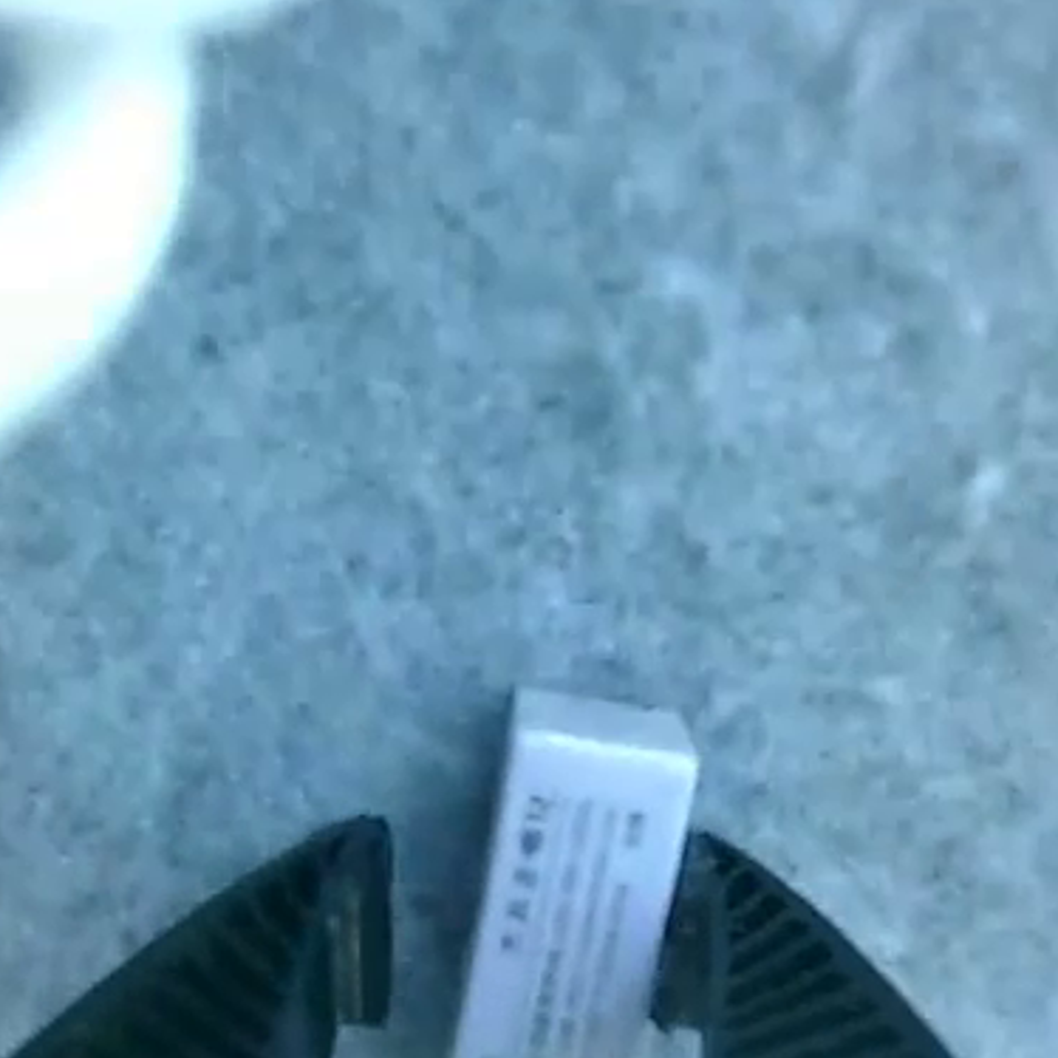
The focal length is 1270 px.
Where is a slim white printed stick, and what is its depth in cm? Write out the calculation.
Location: (578, 838)
Opposite edges: (464, 986), (650, 1022)
Apparent size = √((650 - 464)² + (1022 - 986)²) = 189 px
True size ≈ 1.6 cm
Depth = focal length · true size / apparent size = 1270 · 1.6 / 189 = 10.8 cm
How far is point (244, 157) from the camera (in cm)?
11.2
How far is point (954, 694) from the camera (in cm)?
11.7
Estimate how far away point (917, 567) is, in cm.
11.5
